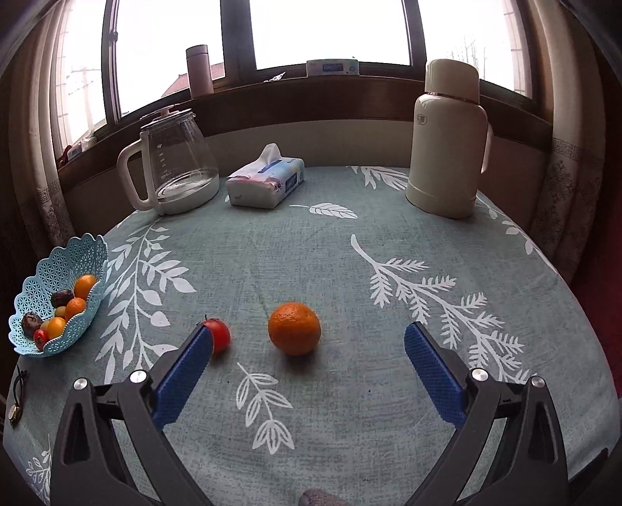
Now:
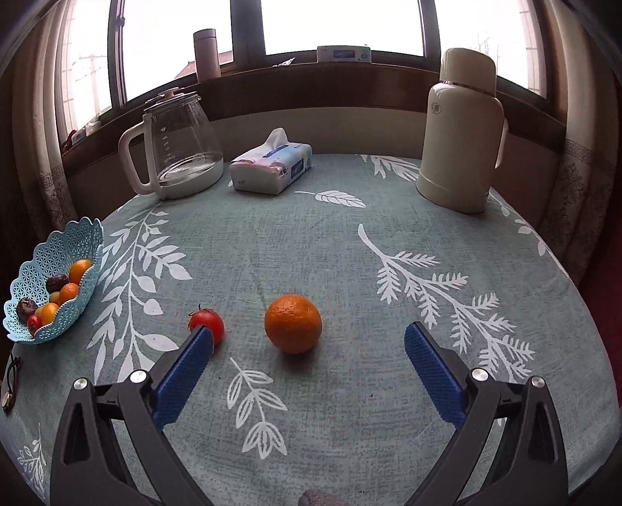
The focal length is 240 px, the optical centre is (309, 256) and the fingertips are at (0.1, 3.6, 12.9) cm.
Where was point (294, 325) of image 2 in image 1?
[295, 329]
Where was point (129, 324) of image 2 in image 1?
[137, 336]
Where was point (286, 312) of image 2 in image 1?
[288, 318]
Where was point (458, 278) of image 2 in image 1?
[447, 281]
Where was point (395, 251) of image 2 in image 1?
[386, 258]
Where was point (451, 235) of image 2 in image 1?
[440, 240]
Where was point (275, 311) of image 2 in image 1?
[277, 317]
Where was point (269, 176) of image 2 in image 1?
[265, 192]
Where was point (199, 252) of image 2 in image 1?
[201, 266]
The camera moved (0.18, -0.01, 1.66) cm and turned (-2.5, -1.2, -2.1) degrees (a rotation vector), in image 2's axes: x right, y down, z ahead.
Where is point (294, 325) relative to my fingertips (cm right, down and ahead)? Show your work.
Match in image 1: (295, 329)
Lens distortion: small
With the camera's turn undone = (295, 329) rotated by (2.5, 1.2, 2.1) degrees = (298, 317)
Disparity in y = 317 - 325 = -8 px, too small to triangulate
Depth by eye ≈ 14.5 cm
Right of the camera = (x - centre x) × depth / focal length = (294 - 309) × 14.5 / 240 = -0.9 cm
Down from the camera = (y - centre y) × depth / focal length = (325 - 256) × 14.5 / 240 = 4.2 cm
Offset = (right, down, depth) - fingertips = (-0.9, 4.2, 14.5) - (0.1, 3.6, 12.9) = (-1.0, 0.6, 1.6) cm
Between the fingers? maybe
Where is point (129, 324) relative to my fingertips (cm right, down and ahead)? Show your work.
Match in image 1: (137, 336)
Lens distortion: too large to triangulate
Depth by eye ≈ 17.8 cm
Right of the camera ≈ -17.5 cm
Down from the camera ≈ 6.6 cm
Offset = (right, down, depth) - fingertips = (-17.5, 6.6, 17.8) - (0.1, 3.6, 12.9) = (-17.6, 3.0, 4.9) cm
Between the fingers? no
